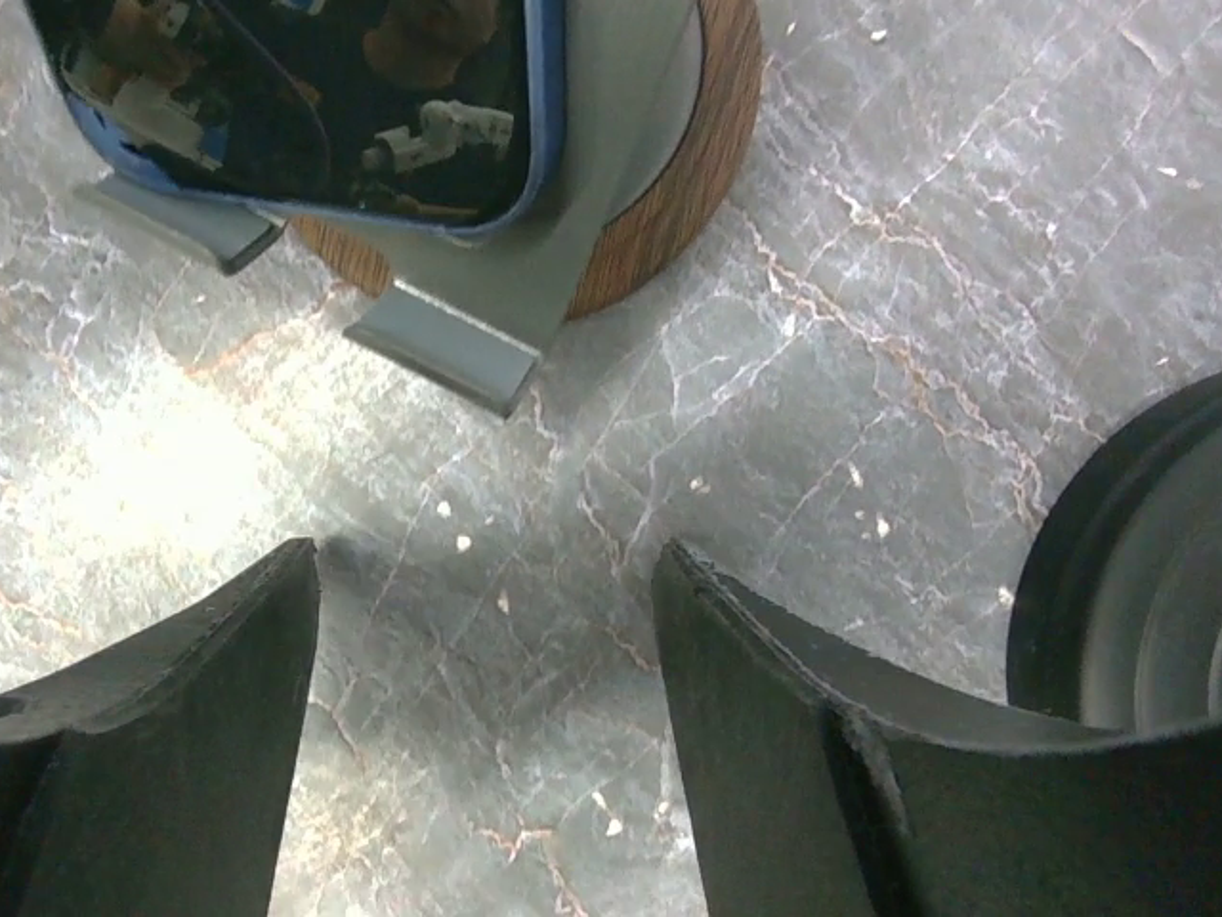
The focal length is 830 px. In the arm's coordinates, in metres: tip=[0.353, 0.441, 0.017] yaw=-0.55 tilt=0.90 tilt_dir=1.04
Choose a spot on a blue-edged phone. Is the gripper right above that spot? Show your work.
Blue-edged phone: pixel (371, 109)
Spot straight below the gripper: (486, 550)
Gap right in the picture ≈ -0.011 m
Gap up in the picture ≈ 0.056 m
Picture right, in the arm's axes = (cos(yaw), sin(yaw)) = (cos(-0.55), sin(-0.55)) = (0.853, -0.523)
Picture up, in the arm's axes = (-sin(yaw), cos(yaw)) = (0.523, 0.853)
Move = gap right × picture right + gap up × picture up = -0.011 × (0.853, -0.523) + 0.056 × (0.523, 0.853) = (0.020, 0.054) m
Target = tip + move = (0.353, 0.441) + (0.020, 0.054) = (0.373, 0.495) m
Length of the move = √(0.020² + 0.054²) = 0.058 m
Lined up (within 0.02 m)? 0.058 ≥ 0.02, so no
